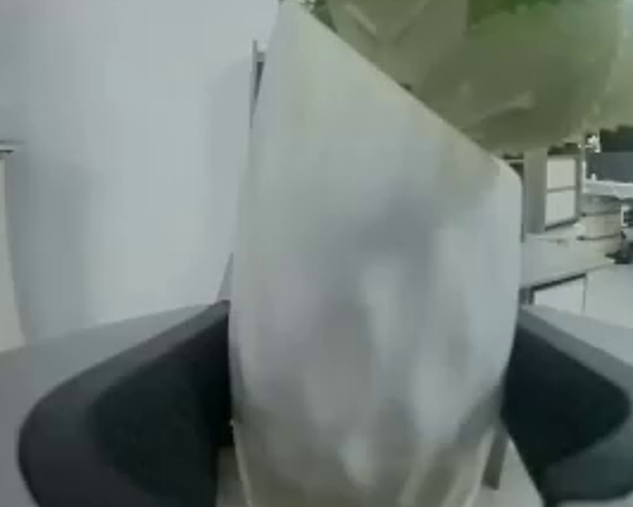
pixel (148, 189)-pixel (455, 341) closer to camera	pixel (455, 341)
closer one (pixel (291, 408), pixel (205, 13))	pixel (291, 408)
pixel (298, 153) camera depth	6.0 centimetres
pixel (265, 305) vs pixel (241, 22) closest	pixel (265, 305)
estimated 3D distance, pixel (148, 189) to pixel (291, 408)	105.2 centimetres
